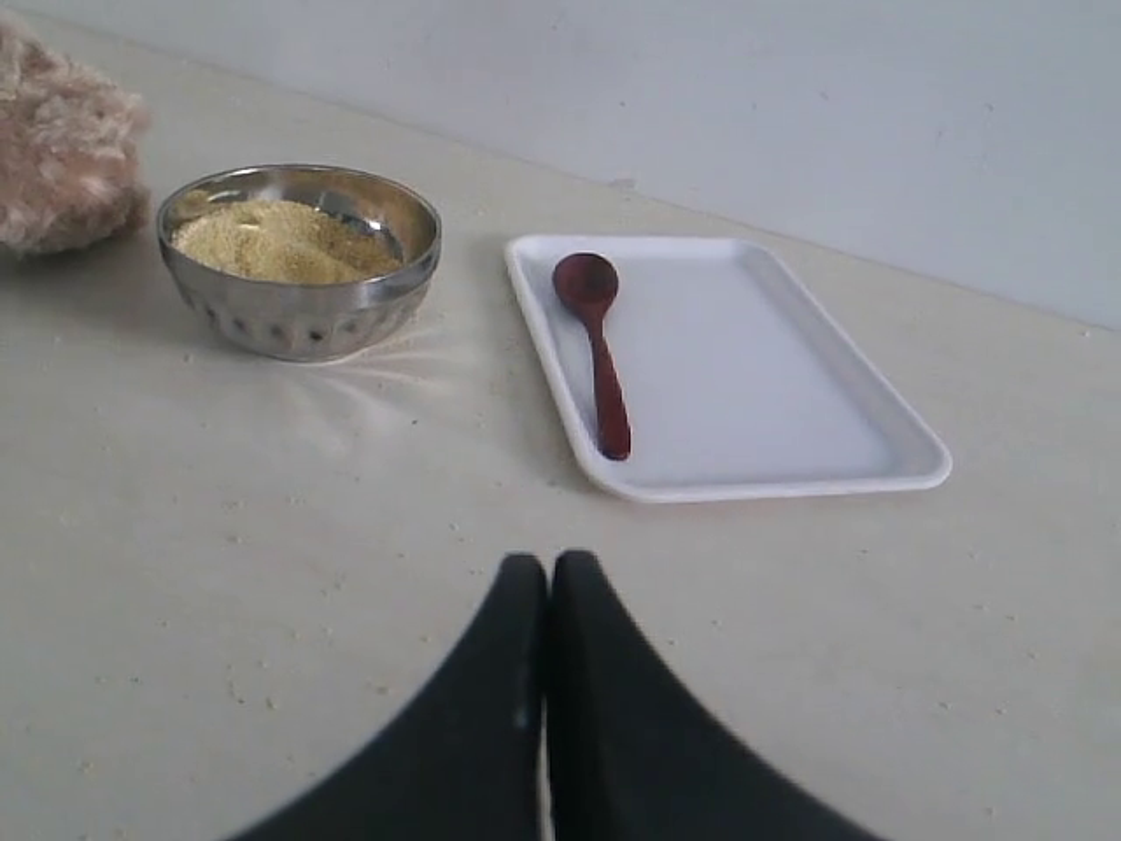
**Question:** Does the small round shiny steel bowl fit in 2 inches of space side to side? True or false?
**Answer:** False

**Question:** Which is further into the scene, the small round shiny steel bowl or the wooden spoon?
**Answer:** The wooden spoon

